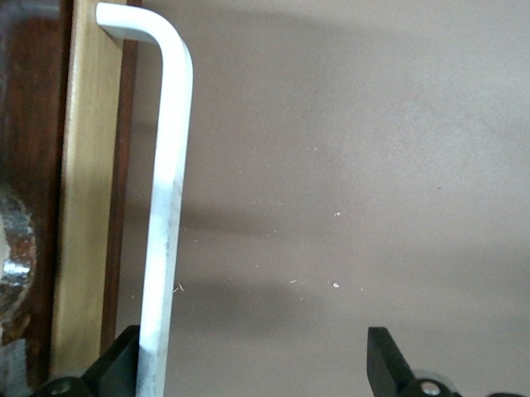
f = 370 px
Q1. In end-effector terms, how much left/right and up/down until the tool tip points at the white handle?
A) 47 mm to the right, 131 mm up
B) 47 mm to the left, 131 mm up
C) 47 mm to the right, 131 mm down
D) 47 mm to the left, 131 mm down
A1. B

